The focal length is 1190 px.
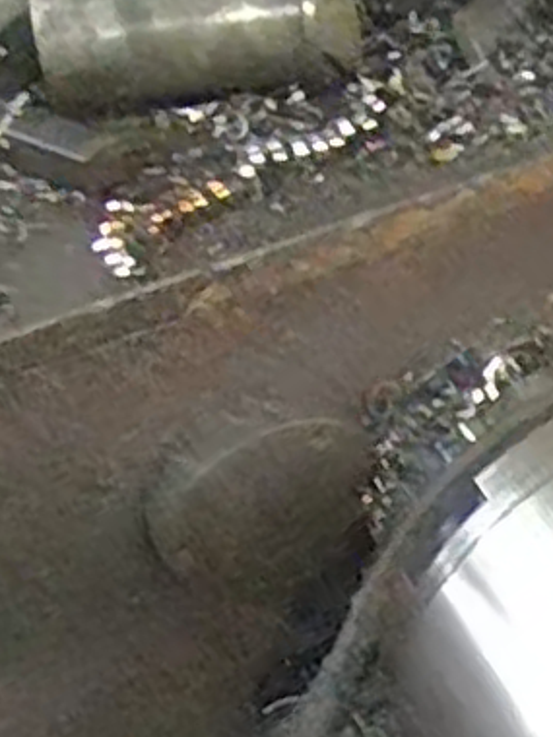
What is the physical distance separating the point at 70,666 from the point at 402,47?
29.2cm

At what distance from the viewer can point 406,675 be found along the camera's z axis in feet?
1.42

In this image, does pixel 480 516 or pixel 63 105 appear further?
pixel 63 105

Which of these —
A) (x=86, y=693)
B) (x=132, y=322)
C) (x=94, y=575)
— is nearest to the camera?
(x=132, y=322)

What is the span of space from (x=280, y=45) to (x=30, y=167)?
0.11 m

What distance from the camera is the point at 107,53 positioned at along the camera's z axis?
18.03 inches

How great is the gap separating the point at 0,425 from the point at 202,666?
0.18 meters

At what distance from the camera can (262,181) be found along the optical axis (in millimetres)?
433

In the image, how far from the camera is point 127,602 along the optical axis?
0.49 m

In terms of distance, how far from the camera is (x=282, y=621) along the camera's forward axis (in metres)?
0.54

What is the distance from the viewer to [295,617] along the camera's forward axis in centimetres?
54.6

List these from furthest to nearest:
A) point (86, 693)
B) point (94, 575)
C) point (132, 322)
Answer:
point (86, 693), point (94, 575), point (132, 322)

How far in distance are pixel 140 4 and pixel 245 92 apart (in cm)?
5.3

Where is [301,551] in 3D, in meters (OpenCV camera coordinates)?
(0.011, 0.078, 0.512)

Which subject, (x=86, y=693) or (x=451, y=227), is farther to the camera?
(x=86, y=693)

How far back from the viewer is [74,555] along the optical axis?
18.26 inches

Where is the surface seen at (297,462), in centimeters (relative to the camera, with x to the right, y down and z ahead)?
(0.8, 3.6, 46.5)

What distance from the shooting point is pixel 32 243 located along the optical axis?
42.3 centimetres

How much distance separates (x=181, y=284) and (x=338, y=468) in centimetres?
11.3

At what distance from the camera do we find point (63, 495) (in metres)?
0.44

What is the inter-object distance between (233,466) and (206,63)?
155mm

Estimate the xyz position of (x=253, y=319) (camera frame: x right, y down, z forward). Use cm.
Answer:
(-0.8, -1.8, 43.1)

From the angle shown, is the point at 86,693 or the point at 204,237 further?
the point at 86,693
